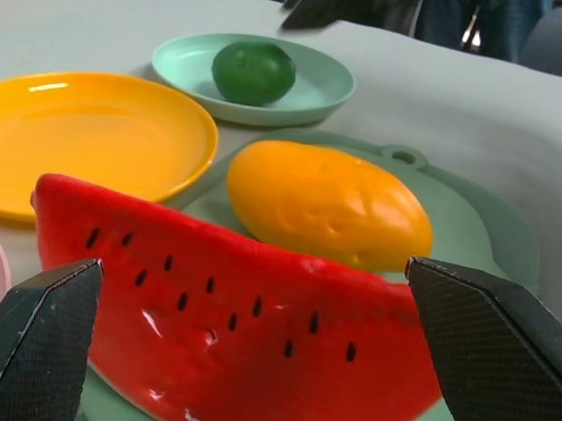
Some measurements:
### A graduated filter darkens the photo progressively toward its bottom edge. Which of the mango at <318, 201> or the small green round fruit at <254, 73> gets darkened more?
The mango.

### If a banner gradually covered the image from the top down, which of the small green round fruit at <254, 73> or the mango at <318, 201> would be hidden first?
The small green round fruit.

